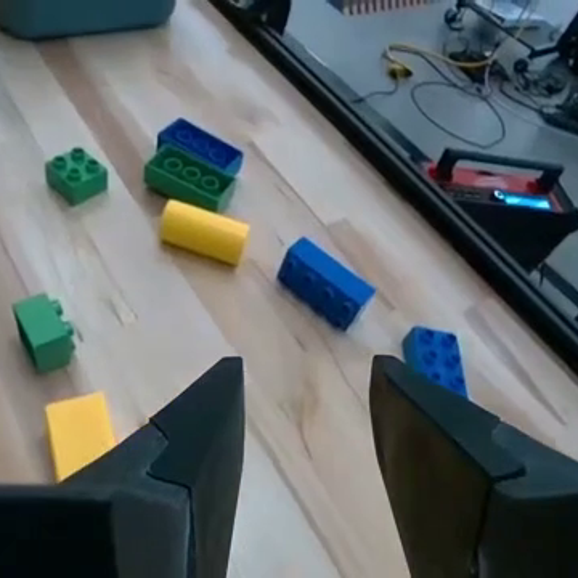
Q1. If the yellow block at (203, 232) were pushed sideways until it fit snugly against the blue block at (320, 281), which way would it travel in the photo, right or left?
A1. Right.

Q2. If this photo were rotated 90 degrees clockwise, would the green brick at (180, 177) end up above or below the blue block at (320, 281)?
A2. Above.

